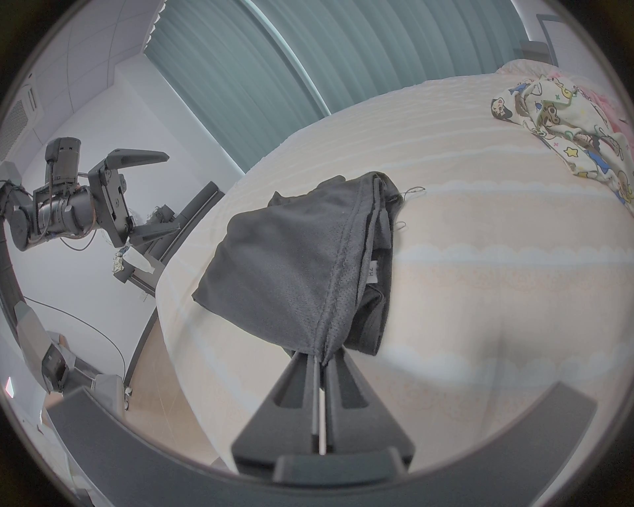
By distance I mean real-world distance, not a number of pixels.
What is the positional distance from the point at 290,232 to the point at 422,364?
0.150 m

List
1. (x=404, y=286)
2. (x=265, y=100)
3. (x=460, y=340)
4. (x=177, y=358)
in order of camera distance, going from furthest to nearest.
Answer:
(x=265, y=100)
(x=177, y=358)
(x=404, y=286)
(x=460, y=340)

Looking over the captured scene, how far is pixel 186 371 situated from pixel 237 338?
0.111 meters

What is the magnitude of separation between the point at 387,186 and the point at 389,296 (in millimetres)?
102

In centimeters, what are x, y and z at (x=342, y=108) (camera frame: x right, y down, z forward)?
(21.8, -122.9, 117.3)

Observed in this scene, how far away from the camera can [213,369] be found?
142 mm

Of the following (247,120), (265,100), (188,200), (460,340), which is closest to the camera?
(460,340)

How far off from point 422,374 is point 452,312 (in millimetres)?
41

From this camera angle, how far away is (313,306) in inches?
4.40

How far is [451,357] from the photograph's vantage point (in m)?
0.069

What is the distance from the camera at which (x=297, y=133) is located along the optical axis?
3.716 ft

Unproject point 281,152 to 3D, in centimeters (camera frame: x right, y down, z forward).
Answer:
(-18.4, -52.5, 80.3)

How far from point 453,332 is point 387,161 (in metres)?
0.236

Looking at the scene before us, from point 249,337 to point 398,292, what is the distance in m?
0.137

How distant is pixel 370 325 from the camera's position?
0.335 ft

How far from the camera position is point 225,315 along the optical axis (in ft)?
0.572

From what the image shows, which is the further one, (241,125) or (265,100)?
(241,125)

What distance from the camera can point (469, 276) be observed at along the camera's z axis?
89 mm

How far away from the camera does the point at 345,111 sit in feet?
2.702

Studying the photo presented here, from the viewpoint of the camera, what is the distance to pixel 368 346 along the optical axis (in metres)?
0.096

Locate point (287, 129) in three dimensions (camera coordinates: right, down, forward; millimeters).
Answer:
(-303, -1288, 1528)

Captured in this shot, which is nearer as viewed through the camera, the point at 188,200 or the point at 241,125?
the point at 241,125

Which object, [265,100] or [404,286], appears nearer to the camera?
[404,286]
